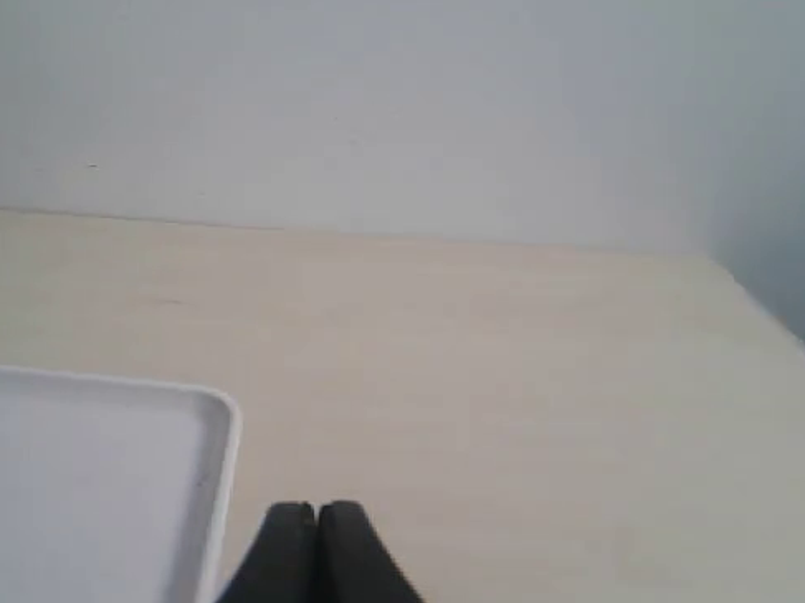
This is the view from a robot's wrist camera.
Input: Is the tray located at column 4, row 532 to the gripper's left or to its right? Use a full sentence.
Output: To center on the tray, the arm must translate left.
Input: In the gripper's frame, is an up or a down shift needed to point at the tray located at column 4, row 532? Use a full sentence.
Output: In the gripper frame, pointing straight at the tray located at column 4, row 532 requires the gripper to move down.
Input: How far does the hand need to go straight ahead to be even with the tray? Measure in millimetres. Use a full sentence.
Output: In the pointing direction, the distance still to close between the jaws and the tray is 217 millimetres.
